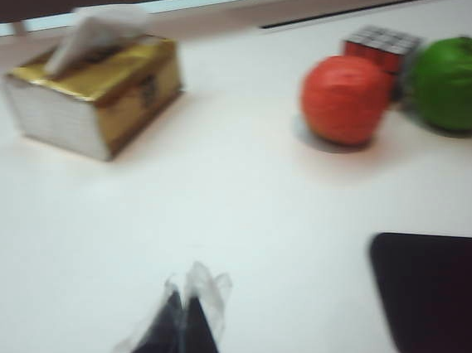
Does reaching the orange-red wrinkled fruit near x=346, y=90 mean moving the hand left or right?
right

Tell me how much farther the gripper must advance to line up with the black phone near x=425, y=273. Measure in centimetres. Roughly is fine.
approximately 10 cm

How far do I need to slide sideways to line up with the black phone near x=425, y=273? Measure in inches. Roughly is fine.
5 in right

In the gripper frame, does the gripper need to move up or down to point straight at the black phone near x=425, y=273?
down

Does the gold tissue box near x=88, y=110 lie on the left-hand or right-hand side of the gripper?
left

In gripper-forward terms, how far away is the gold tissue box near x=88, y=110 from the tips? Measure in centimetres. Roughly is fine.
approximately 20 cm

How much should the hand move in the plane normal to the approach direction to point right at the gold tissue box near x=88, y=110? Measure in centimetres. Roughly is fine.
9 cm left and 3 cm down

